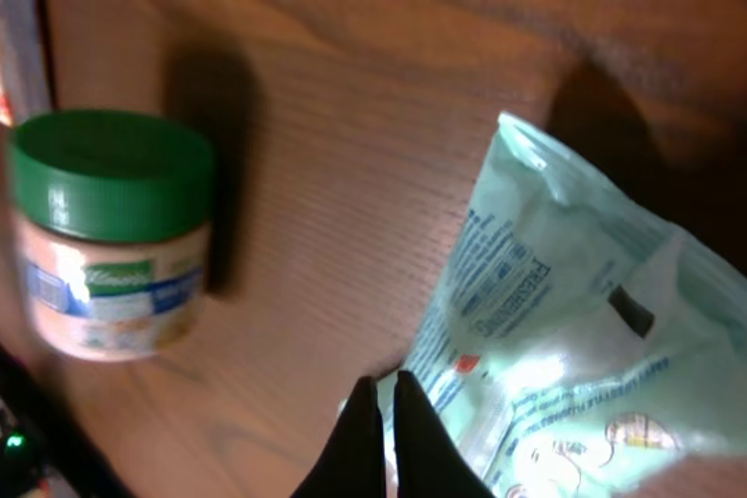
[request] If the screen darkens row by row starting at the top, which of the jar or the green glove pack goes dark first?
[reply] The jar
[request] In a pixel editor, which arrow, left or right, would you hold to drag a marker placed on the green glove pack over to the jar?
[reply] Left
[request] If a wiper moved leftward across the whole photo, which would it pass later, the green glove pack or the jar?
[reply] The jar
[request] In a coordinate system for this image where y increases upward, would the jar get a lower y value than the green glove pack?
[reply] No
